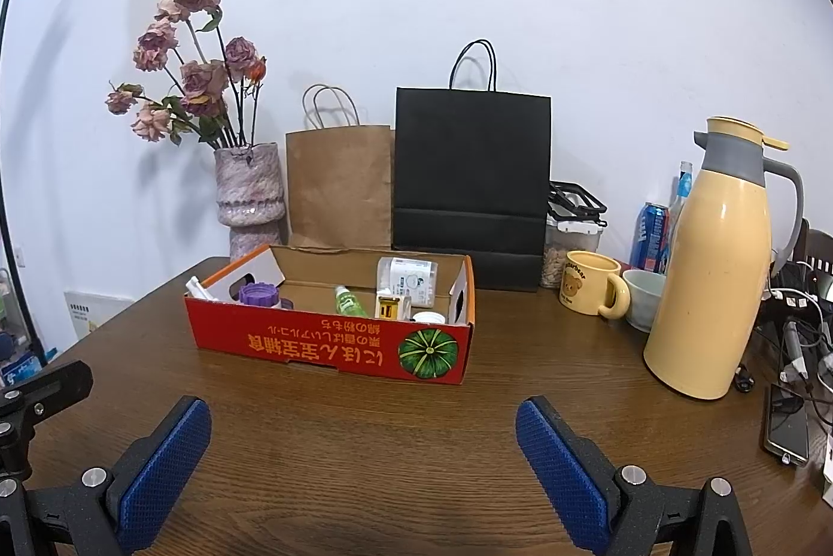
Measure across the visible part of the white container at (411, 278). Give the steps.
Physical size ≈ 8.0 cm
Opposite edges: (377, 279), (435, 284)
Size in the image = √((435 - 377)² + (284 - 279)²) = 58 px
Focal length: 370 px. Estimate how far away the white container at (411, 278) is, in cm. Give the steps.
Depth = focal length × physical size / size in the image = 370 × 8.0 / 58 = 51.0 cm
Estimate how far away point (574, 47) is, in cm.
48.9
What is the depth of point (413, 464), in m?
0.26
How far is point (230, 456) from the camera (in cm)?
26.6
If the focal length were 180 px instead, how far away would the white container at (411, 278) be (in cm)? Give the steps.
Depth = focal length × physical size / size in the image = 180 × 8.0 / 58 = 24.8 cm
